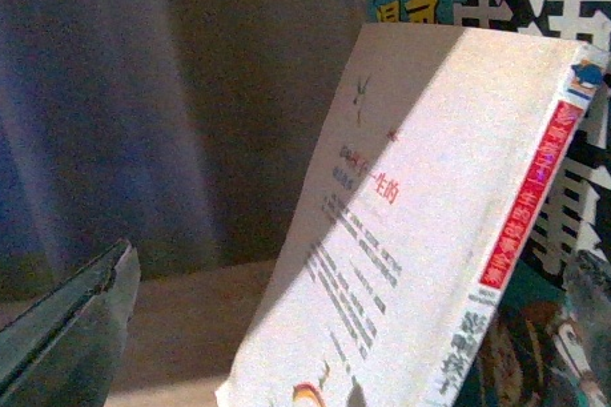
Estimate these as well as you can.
how far is the teal book at (595, 27) away from the gripper tips
(in centimetres) Round it. Say it as you would aloud.
Eight centimetres
Looking at the image, is the paperback at (407, 265) situated on the gripper's left or right?
Right
After a 3 centimetres push forward along its pointing axis, is the end effector still shy of the paperback at (407, 265)? Write 1 for yes and 0 for no.
1
